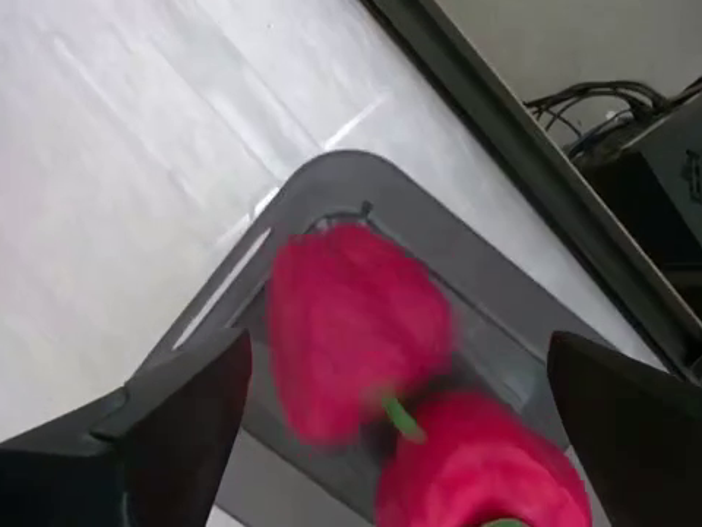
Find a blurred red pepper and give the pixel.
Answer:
(356, 347)

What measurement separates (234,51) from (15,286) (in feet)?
0.513

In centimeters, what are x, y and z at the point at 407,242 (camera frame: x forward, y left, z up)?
(24.3, -2.9, 1.1)

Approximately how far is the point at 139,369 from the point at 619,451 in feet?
0.704

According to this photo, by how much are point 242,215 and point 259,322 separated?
5.4cm

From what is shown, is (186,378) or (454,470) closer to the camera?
(186,378)

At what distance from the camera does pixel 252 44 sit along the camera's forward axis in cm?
23.7

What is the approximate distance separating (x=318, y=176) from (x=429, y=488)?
0.492 ft

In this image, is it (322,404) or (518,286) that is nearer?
(322,404)

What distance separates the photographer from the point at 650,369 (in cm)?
8.4

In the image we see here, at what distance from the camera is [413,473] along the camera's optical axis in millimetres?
174

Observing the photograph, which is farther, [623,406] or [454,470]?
[454,470]

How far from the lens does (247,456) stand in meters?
0.239

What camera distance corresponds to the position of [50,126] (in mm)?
231

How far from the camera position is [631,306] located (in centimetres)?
24.4

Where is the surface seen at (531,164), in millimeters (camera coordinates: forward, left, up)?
(238, -91, 50)

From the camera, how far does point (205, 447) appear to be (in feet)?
0.267

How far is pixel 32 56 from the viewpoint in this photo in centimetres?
23.0
